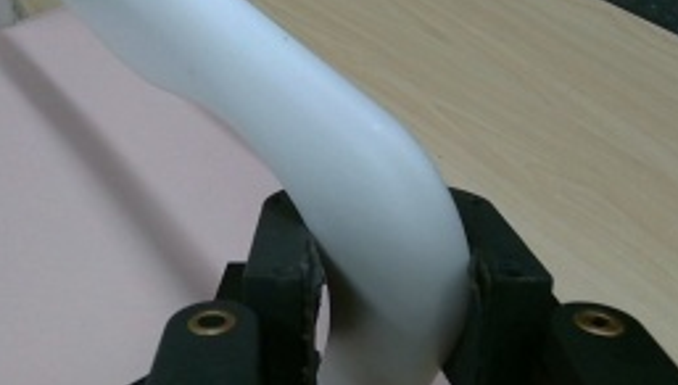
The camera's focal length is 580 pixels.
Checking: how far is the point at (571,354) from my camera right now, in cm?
approximately 6.6 cm
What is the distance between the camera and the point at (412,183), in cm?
approximately 8.1 cm
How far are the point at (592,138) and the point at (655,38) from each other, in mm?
approximately 113 mm
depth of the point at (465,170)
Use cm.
approximately 36.3 cm
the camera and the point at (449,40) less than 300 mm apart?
no
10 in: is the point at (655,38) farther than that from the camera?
yes
